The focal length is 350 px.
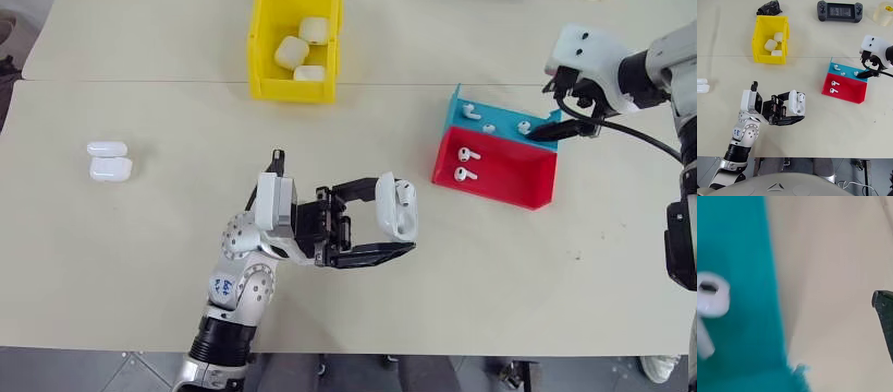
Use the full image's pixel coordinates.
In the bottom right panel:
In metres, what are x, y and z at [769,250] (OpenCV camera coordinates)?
(-0.012, -0.021, 0.166)

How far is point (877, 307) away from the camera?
11.0 centimetres

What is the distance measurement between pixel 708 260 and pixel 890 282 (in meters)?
0.095

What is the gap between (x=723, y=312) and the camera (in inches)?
5.83

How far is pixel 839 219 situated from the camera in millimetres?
178

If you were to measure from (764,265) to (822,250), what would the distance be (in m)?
0.031

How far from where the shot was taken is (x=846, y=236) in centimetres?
18.0

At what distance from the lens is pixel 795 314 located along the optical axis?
17.2 centimetres

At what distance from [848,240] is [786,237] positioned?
34 mm

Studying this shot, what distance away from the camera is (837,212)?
0.581ft

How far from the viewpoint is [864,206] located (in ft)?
0.596

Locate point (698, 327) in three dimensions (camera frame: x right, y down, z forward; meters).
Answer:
(-0.042, 0.015, 0.147)

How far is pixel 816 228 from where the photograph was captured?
0.174 m

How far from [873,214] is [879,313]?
0.295ft

